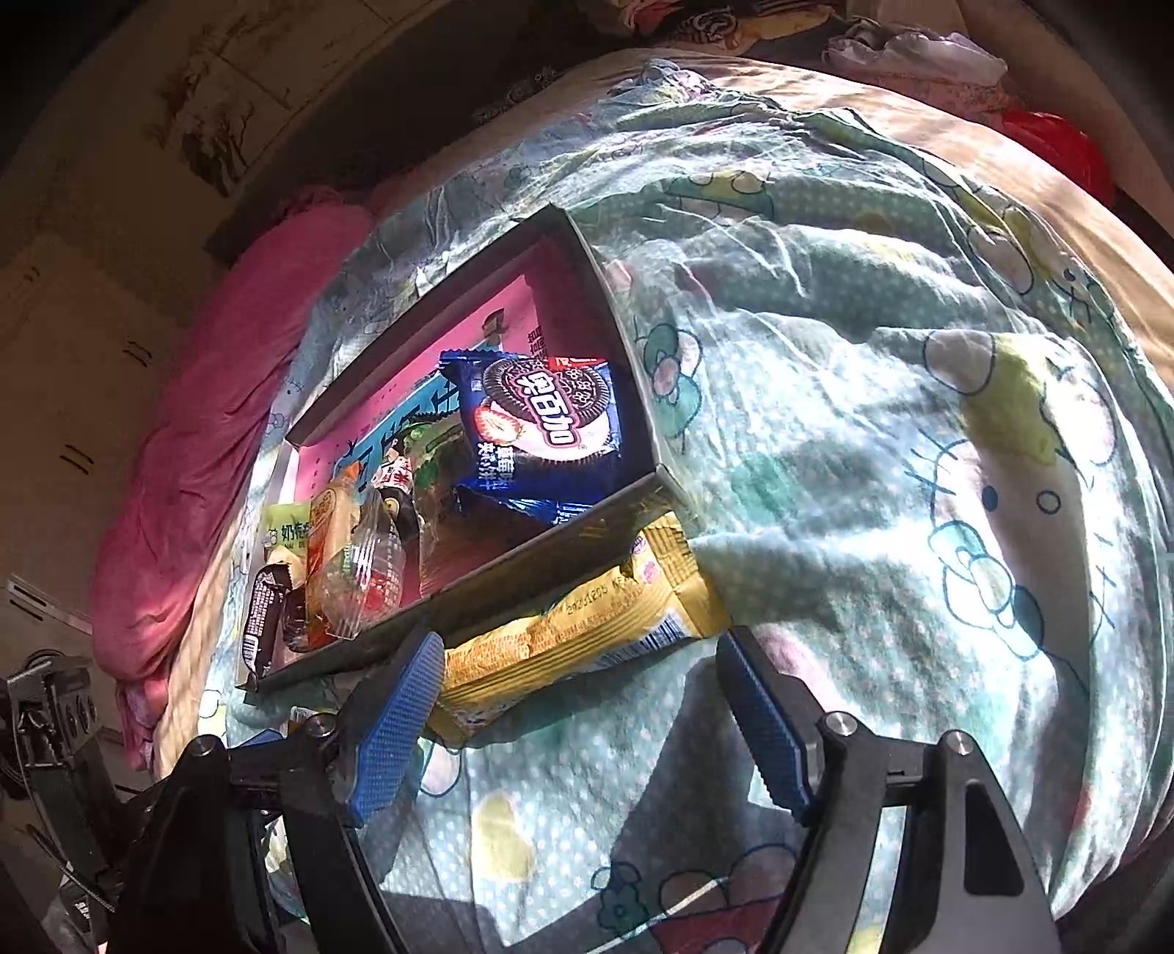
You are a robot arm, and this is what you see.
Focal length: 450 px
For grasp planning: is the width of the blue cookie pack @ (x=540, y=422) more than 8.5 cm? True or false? false
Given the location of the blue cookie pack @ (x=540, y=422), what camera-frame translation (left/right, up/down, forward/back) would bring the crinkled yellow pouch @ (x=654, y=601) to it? 3.1 cm to the left; 5.0 cm up; 1.3 cm forward
